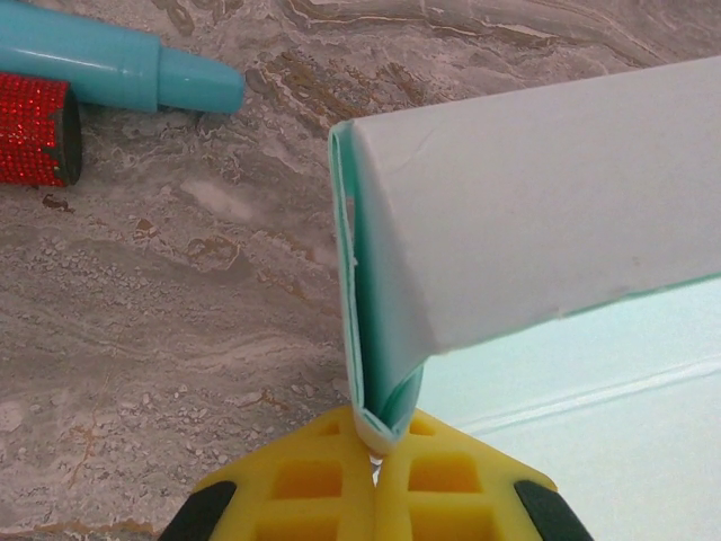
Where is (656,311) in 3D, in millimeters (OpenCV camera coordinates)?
(103, 14, 155)

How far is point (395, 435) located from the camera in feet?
0.233

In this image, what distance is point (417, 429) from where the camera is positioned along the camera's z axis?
81mm

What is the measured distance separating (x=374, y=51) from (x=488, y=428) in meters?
0.222

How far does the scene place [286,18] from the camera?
0.813 feet

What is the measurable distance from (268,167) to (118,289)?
0.290ft

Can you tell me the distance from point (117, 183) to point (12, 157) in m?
0.041

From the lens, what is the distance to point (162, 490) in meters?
0.166

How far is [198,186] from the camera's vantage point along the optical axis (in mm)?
203

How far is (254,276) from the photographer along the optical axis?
201mm

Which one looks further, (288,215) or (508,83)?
(508,83)

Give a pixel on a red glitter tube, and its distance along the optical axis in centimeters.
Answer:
(33, 130), 15.1 centimeters

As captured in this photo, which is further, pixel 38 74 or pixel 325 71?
pixel 325 71

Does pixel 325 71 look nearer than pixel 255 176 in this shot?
No

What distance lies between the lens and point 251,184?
0.699 feet

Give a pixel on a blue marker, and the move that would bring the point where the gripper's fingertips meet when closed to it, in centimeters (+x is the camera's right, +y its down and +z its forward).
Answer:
[112, 68], offset (-10.3, -11.6, 8.1)

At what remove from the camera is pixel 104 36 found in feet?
0.570

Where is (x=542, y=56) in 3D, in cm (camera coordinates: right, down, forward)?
(13.1, -15.8, 32.4)
